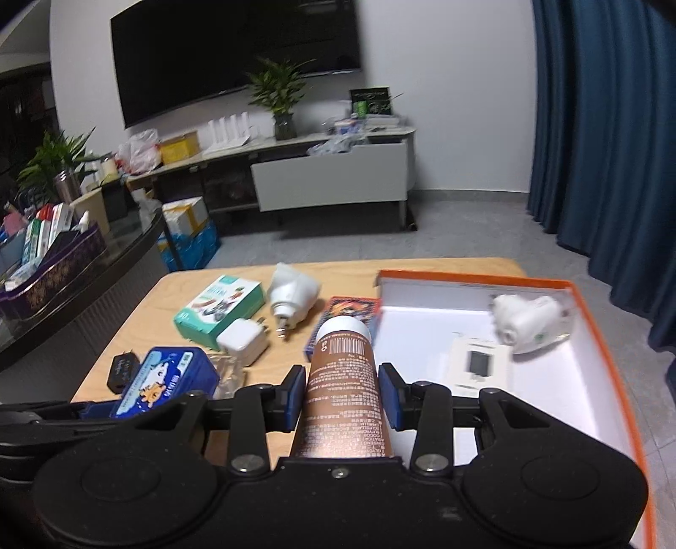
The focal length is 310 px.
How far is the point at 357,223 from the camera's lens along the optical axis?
150.3 cm

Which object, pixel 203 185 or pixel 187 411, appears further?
pixel 203 185

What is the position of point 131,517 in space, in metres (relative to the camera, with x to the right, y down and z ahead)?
(-0.035, 0.037, 0.034)

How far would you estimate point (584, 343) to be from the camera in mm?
245

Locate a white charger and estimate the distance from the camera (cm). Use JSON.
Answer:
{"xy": [243, 340], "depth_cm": 30.7}

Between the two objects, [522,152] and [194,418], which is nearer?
[194,418]

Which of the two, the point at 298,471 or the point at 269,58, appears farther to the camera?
the point at 269,58

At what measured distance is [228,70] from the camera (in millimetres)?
1208

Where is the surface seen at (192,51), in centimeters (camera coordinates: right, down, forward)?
(-77.0, -128.0, 112.6)

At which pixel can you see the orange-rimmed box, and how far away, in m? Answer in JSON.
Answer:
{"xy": [556, 401], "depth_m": 0.229}

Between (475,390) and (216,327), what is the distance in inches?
10.44

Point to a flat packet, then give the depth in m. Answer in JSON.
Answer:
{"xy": [478, 365], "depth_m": 0.245}

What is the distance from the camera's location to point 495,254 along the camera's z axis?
118.0 cm

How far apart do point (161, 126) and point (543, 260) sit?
2.111 m

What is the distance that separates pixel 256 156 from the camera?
124.1 centimetres

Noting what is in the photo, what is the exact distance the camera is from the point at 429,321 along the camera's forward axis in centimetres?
33.7

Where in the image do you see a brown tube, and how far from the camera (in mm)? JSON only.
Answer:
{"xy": [344, 380], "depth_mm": 124}

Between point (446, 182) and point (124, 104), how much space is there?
6.453ft

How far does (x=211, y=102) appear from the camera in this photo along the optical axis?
1354mm

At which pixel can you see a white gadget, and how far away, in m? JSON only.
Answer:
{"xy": [528, 323], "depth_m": 0.253}

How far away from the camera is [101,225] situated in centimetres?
56.0

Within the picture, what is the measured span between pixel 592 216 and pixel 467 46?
0.999 m
